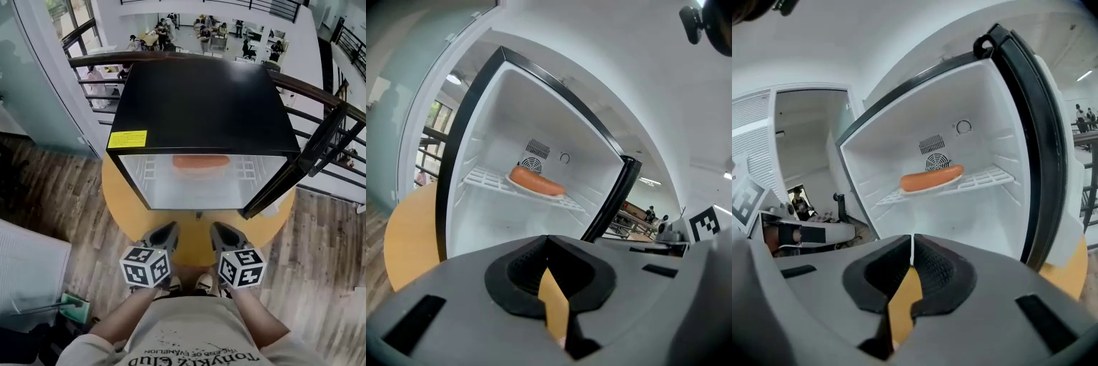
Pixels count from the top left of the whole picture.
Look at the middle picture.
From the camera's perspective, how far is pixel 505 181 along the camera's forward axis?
0.243 meters

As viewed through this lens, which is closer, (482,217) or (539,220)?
(482,217)

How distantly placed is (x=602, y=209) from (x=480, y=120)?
0.360 meters

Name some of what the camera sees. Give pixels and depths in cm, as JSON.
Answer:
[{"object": "sausage", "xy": [535, 182], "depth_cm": 23.9}]

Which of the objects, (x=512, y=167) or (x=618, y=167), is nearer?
(x=618, y=167)

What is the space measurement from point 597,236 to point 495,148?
16.43 inches

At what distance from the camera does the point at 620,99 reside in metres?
0.859

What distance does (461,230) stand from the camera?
247 millimetres

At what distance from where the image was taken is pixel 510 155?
0.326 metres

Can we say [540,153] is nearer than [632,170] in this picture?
No

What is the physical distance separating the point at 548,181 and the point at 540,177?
2.3 cm

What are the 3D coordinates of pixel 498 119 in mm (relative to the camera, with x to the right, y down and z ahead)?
(-146, -185, 269)

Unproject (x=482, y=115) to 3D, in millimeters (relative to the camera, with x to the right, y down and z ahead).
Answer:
(-93, -96, 123)

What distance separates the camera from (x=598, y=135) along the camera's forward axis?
0.203 metres

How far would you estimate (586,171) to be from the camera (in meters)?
0.379

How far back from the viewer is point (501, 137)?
0.968ft

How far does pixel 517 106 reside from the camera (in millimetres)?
206

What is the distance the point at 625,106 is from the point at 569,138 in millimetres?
1246
